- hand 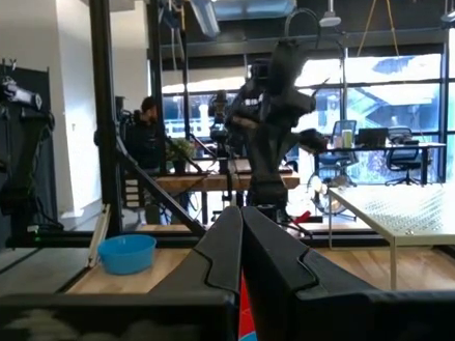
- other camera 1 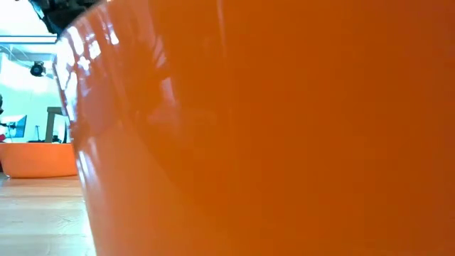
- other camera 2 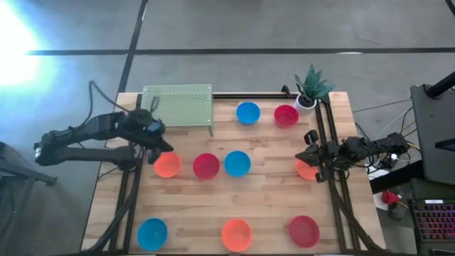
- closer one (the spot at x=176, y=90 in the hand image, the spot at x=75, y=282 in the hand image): The spot at x=75, y=282 in the hand image.
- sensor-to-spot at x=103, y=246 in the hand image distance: 681 mm.
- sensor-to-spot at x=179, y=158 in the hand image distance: 2049 mm.
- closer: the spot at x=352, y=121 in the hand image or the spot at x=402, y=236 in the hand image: The spot at x=402, y=236 in the hand image.
